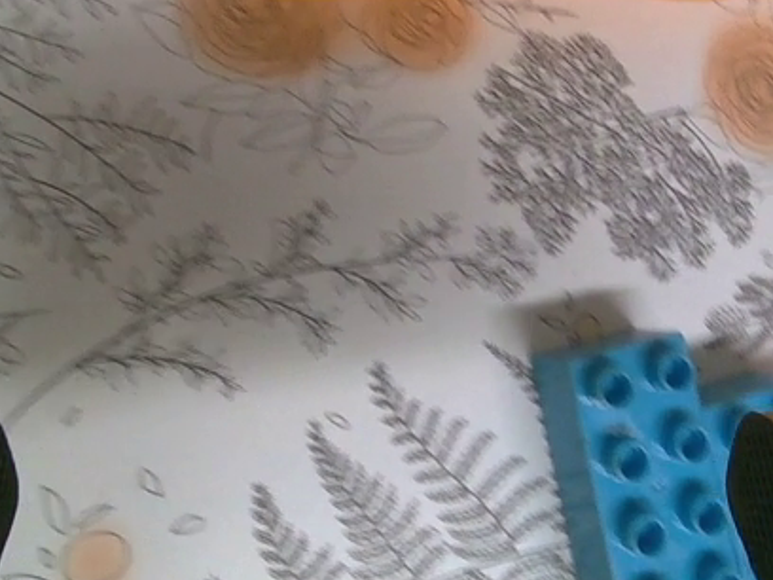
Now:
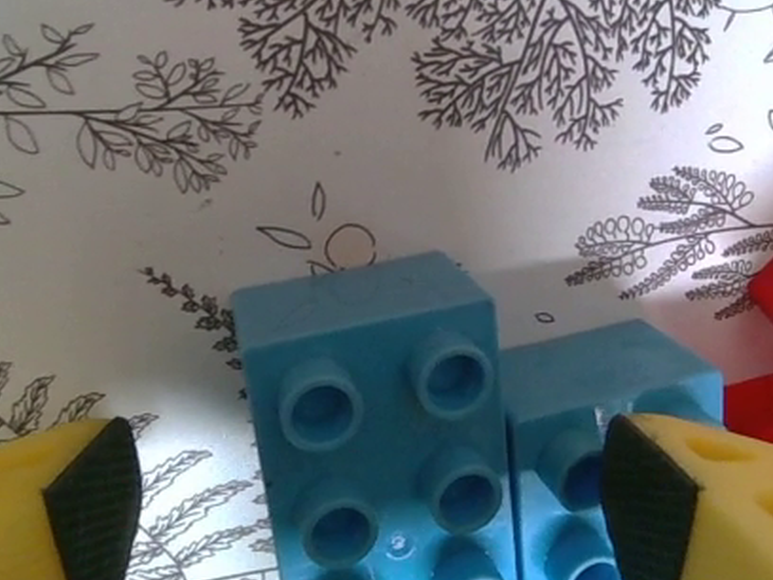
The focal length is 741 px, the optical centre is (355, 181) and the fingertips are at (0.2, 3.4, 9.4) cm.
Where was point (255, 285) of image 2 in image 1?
[542, 350]
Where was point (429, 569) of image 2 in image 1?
[679, 499]
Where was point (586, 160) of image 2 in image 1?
[702, 275]
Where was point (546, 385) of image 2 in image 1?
[713, 396]
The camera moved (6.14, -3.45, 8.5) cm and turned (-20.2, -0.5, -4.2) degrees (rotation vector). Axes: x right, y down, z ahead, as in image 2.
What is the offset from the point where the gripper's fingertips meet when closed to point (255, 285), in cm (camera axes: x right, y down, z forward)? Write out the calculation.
Same point in image 1: (542, 350)
Lens distortion: small
Corrected for the turn = (542, 350) rotated by (20.2, 0.5, 4.2) degrees = (542, 99)
Parallax in x = 542 - 255 = 287 px
Pixels from centre = 542 - 355 = 187 px
Depth = (focal length × move right - pixels from centre × move ahead) / parallax = (741 × 6.14 - 187 × 8.5) / 287 = (4549.74 - 1589.5) / 287 = 2960.24 / 287 = 10.3 cm
Right of the camera = (x - centre x) × depth / focal length = (255 - 355) × 10.3 / 741 = -1.4 cm
Down from the camera = (y - centre y) × depth / focal length = (285 - 181) × 10.3 / 741 = 1.4 cm
From the fingertips = (right, down, depth) - fingertips = (-1.4, 1.4, 10.3) - (0.2, 3.4, 9.4) = (-1.6, -2.0, 0.9) cm
Between the fingers? no
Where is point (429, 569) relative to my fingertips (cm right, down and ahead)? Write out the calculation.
Same point in image 1: (679, 499)
Lens distortion: small
Corrected for the turn = (679, 499) rotated by (20.2, 0.5, 4.2) degrees = (646, 242)
Parallax in y = 242 - 569 = -327 px
Pixels from centre = 242 - 181 = 61 px
Depth = (focal length × move down - pixels from centre × move ahead) / parallax = (741 × (-3.45) - 61 × 8.5) / (-327) = (-2556.45 - 518.5) / (-327) = -3074.95 / (-327) = 9.4 cm
Right of the camera = (x - centre x) × depth / focal length = (429 - 355) × 9.4 / 741 = 0.9 cm
Down from the camera = (y - centre y) × depth / focal length = (569 - 181) × 9.4 / 741 = 4.9 cm
From the fingertips = (right, down, depth) - fingertips = (0.9, 4.9, 9.4) - (0.2, 3.4, 9.4) = (0.7, 1.5, 0.0) cm
Between the fingers? maybe
